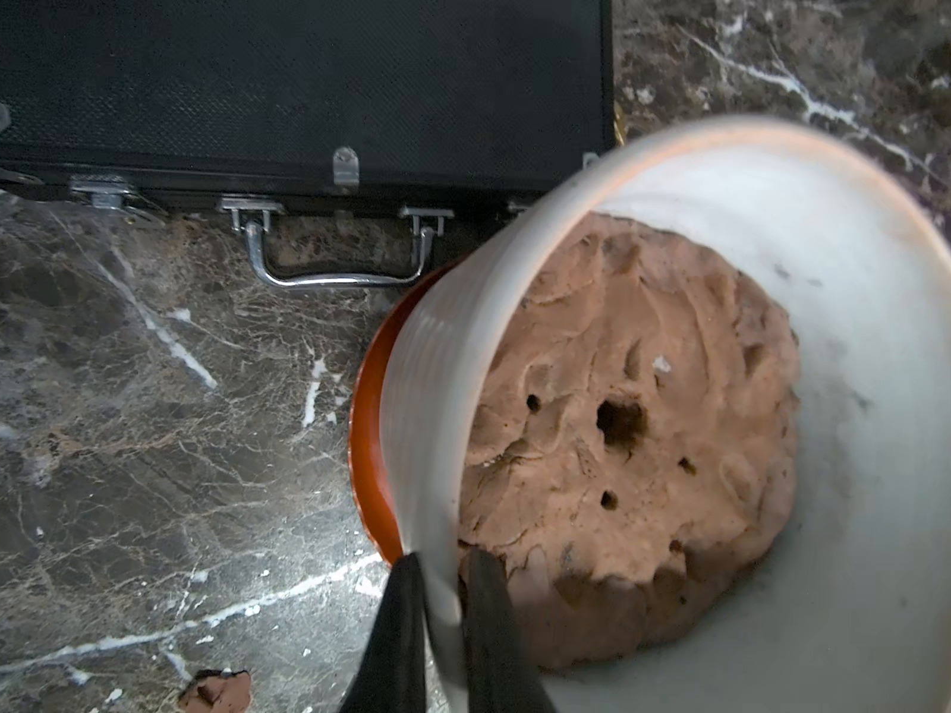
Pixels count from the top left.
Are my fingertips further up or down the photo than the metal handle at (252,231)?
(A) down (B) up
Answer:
A
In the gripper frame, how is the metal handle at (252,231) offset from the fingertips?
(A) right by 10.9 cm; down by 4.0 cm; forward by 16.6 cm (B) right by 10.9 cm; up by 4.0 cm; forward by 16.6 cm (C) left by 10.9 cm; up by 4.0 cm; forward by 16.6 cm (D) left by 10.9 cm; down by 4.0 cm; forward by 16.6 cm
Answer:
C
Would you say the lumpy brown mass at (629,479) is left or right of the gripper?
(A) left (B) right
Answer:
B
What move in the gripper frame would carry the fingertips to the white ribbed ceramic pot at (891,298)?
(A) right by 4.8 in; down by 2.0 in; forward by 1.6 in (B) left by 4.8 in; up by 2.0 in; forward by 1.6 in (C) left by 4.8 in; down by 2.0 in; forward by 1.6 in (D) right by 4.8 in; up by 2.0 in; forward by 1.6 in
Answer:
D
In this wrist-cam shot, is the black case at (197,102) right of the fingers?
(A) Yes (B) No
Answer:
B
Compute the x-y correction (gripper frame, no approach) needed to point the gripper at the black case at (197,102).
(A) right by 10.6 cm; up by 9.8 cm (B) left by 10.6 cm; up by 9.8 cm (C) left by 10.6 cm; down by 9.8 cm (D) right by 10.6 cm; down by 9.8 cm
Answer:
B
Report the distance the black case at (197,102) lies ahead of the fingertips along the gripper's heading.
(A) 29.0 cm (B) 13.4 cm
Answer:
B
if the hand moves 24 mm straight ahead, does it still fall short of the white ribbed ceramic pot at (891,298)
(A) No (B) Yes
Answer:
B
